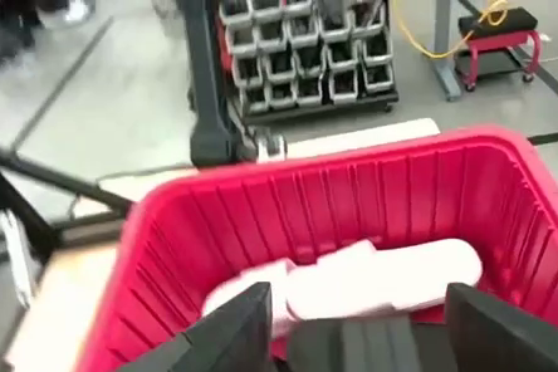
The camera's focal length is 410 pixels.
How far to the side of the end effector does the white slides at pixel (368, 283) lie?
4.9 cm to the right
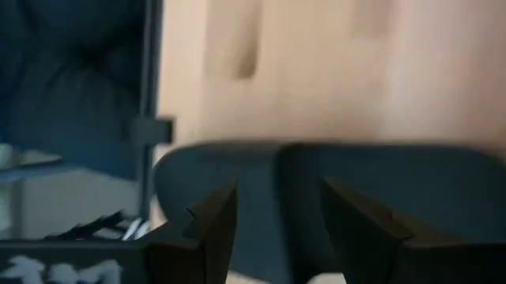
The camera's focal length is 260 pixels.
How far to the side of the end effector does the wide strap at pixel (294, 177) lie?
1.5 cm to the right
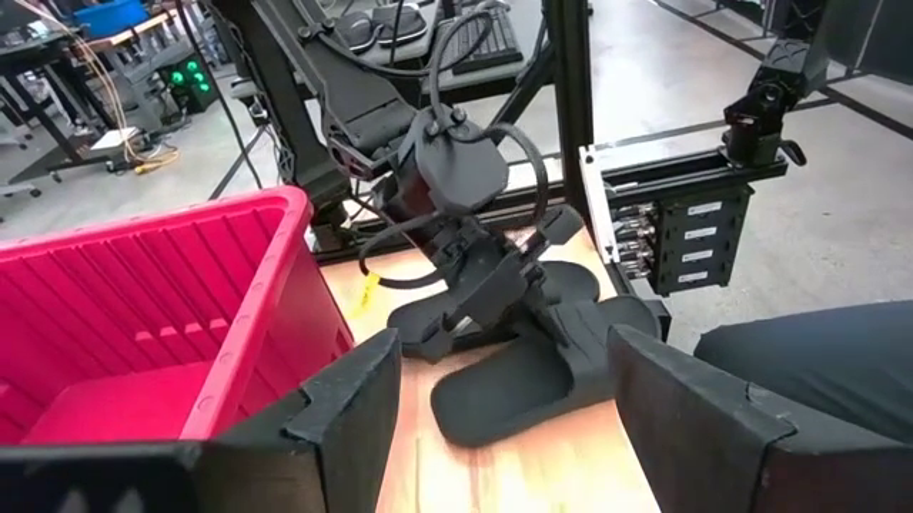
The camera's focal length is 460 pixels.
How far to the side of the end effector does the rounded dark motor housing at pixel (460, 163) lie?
1.1 cm to the left
